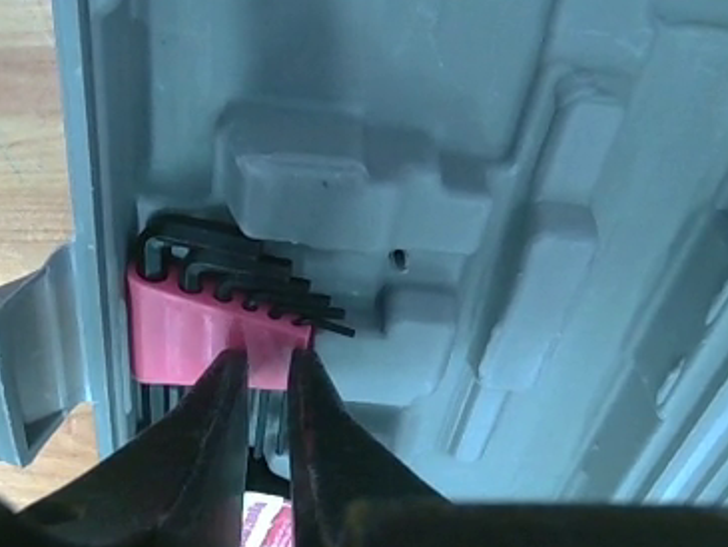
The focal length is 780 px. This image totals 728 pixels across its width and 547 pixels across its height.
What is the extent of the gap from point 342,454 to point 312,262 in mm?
53

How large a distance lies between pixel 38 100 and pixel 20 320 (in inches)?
1.62

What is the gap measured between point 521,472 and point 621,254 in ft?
0.218

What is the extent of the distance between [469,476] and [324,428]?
9.8cm

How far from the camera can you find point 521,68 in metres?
0.127

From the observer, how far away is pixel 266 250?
14.0cm

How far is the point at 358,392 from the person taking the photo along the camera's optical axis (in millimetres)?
159

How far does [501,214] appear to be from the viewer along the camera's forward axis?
0.457ft

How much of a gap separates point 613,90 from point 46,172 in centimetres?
10.2

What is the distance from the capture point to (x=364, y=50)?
0.123 meters

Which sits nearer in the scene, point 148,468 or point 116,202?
point 148,468

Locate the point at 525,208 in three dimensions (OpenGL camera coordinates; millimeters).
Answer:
(28, 12, -140)

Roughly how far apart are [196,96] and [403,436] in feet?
0.305

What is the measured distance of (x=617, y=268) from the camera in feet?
0.497

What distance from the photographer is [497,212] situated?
139 mm

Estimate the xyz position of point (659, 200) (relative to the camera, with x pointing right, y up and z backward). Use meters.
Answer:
(0.053, 0.013, -0.143)

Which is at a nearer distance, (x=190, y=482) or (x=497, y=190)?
(x=190, y=482)

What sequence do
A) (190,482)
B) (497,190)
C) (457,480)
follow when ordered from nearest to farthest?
(190,482) < (497,190) < (457,480)

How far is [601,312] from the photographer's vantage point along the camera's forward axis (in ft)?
0.520

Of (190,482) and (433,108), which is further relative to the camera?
(433,108)

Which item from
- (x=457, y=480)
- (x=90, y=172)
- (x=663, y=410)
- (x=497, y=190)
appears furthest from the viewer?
(x=457, y=480)

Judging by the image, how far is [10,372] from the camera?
11.6 cm

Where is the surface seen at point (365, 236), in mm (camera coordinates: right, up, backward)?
(0, 6, -130)
